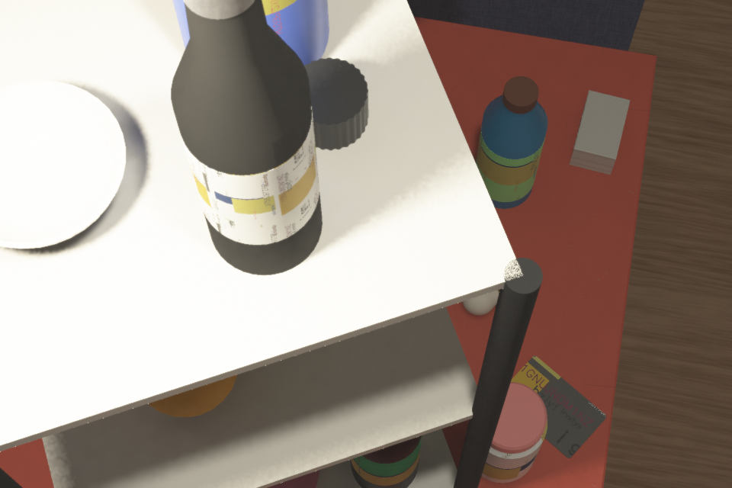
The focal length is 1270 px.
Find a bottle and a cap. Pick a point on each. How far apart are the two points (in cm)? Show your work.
Bottle: at (512, 142), depth ≈ 111.8 cm
Cap: at (337, 102), depth ≈ 67.2 cm
Offset across the image ≈ 14.4 cm
Depth offset = 111.8 - 67.2 = 44.6 cm
Total distance = √(offset across the image² + depth offset²) = √(14.4² + 44.6²) = 46.9 cm
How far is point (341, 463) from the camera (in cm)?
112.3
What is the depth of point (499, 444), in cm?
102.5
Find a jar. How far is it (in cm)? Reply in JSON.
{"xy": [516, 435], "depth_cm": 102.8}
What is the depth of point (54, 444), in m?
0.88
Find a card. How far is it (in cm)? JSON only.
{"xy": [561, 407], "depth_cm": 115.1}
